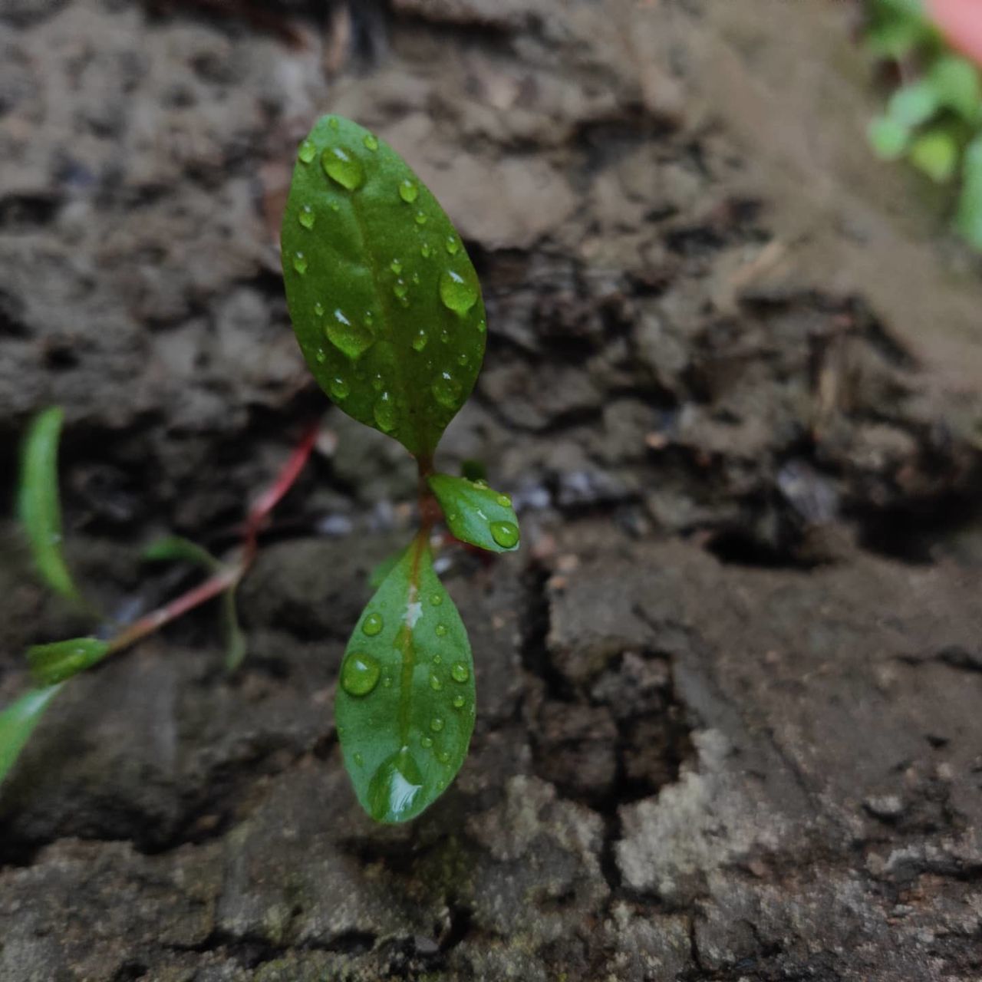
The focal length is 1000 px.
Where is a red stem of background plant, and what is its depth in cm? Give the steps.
Position in the image: (245, 557)
Edges: (113, 651), (319, 421)
Span in pixels = sqrt((319 - 113)^2 + (651 - 421)^2) = 309 px
Real span ≈ 2.3 cm
Distance = focal length * real span / span in pixels = 1000 * 2.3 / 309 = 7.4 cm
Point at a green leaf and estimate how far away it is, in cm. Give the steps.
Position in the image: (379, 287)
Edges: (326, 116), (432, 452)
Span in pixels = sqrt((432 - 326)^2 + (452 - 116)^2) = 352 px
Real span ≈ 2.0 cm
Distance = focal length * real span / span in pixels = 1000 * 2.0 / 352 = 5.7 cm
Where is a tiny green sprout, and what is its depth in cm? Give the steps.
Position in the image: (405, 391)
Edges: (365, 130), (430, 803)
Span in pixels = sqrt((430 - 365)^2 + (803 - 130)^2) = 676 px
Real span ≈ 3.8 cm
Distance = focal length * real span / span in pixels = 1000 * 3.8 / 676 = 5.6 cm
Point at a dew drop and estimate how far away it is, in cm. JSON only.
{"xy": [395, 788], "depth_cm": 5.4}
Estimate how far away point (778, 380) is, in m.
0.081
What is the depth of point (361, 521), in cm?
8.1
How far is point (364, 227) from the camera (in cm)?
5.6
